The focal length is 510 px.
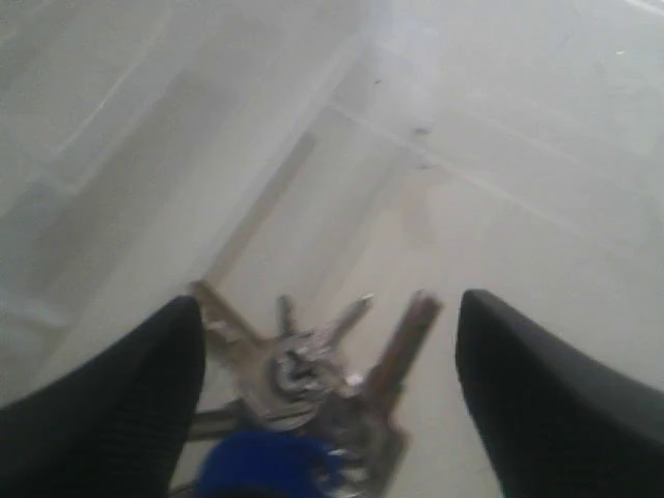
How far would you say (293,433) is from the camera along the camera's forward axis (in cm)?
21.7

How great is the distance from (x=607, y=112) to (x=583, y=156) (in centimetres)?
3.0

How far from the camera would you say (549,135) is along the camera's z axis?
0.261 m

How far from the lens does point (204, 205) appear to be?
0.270 metres

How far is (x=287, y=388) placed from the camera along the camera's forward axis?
0.739 ft

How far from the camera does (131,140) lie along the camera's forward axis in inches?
11.74

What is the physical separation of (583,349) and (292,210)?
147 mm

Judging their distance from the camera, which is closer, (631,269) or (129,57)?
(631,269)

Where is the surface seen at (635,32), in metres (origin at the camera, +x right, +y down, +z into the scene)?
(0.166, -0.105, 0.280)

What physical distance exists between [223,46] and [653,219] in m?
0.253

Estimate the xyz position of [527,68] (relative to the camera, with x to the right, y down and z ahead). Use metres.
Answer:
(0.107, -0.085, 0.280)

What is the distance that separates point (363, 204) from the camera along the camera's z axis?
0.259 m

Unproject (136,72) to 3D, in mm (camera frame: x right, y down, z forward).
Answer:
(-120, -96, 320)

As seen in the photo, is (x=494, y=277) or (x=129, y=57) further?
(x=129, y=57)

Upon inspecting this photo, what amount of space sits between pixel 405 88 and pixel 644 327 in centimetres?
16.5

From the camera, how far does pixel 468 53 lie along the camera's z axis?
29.0 centimetres

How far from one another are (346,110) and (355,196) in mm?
55

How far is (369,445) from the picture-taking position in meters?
0.212

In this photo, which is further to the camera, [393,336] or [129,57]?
[129,57]

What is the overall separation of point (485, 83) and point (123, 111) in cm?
21.0

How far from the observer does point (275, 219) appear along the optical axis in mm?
262
